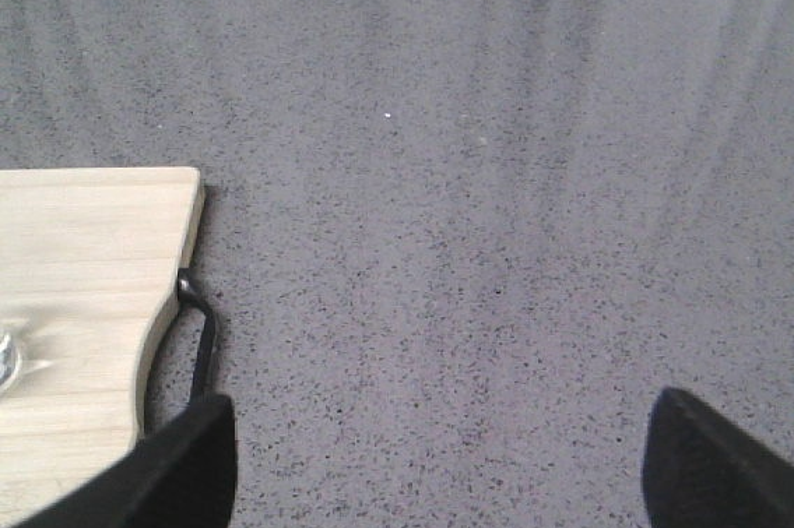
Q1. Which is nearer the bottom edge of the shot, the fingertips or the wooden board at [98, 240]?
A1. the fingertips

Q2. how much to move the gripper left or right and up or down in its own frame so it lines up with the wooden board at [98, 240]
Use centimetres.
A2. left: 18.0 cm; down: 4.8 cm

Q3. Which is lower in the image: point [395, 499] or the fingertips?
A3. point [395, 499]

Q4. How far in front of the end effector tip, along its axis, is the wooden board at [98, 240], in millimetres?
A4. ~240 mm

